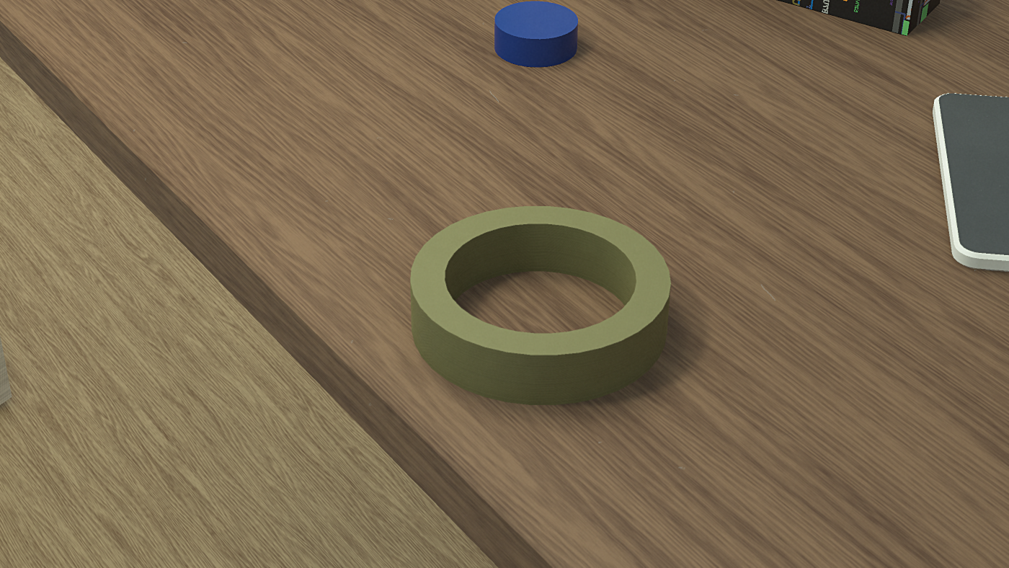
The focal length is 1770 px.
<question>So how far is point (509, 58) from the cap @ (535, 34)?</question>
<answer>1.9cm</answer>
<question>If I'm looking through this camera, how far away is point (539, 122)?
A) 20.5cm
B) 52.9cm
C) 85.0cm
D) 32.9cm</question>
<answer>C</answer>
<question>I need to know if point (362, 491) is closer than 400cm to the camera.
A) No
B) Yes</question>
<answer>B</answer>
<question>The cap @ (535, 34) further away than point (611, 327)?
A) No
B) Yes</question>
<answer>B</answer>
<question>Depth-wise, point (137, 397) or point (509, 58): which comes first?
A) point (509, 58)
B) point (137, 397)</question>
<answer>A</answer>
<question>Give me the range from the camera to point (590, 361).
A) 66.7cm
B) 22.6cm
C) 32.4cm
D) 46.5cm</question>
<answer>A</answer>
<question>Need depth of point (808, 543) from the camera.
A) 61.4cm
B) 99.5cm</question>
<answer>A</answer>
